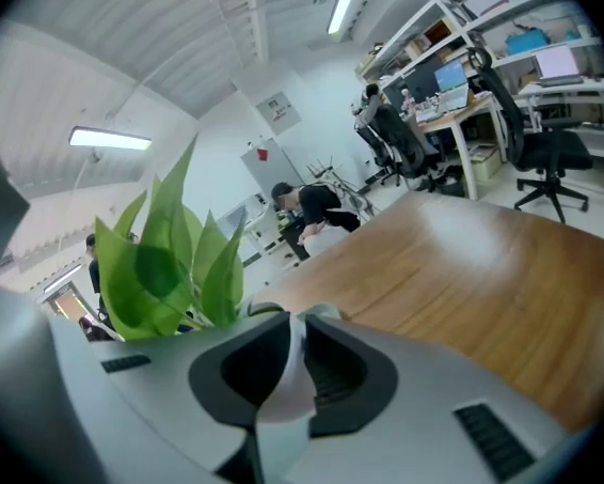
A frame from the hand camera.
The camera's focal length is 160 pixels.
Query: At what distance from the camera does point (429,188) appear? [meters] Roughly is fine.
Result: 1.4 m from the camera.
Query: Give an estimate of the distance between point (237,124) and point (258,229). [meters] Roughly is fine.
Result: 1.9 m
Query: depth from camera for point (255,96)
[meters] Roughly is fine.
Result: Close to 1.9 m.
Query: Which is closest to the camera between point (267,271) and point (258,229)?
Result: Closer: point (267,271)
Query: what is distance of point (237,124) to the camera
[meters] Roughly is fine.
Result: About 2.2 m.
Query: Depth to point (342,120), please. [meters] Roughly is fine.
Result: It's about 2.3 m away.
